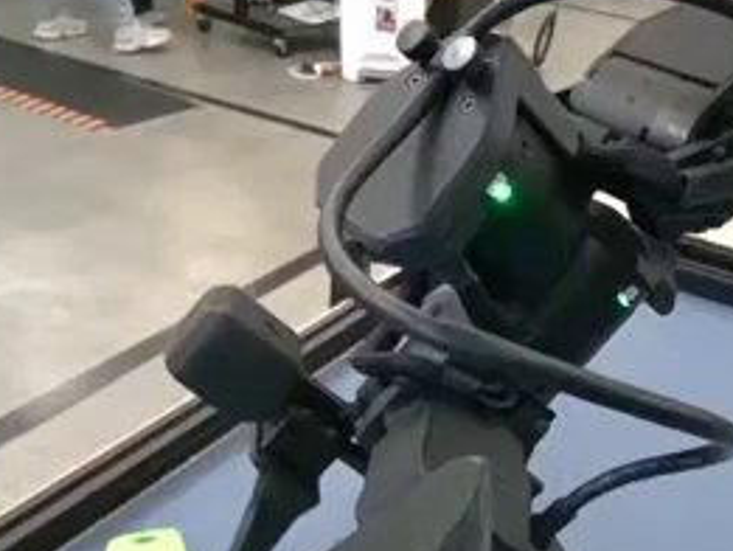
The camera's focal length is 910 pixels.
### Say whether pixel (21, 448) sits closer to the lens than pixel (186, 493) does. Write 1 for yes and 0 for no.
0

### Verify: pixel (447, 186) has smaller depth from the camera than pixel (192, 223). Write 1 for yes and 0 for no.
1

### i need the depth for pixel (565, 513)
In camera coordinates, pixel (565, 513) has a depth of 0.312 m.

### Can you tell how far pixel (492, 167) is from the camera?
Pixel (492, 167) is at a depth of 0.279 m.

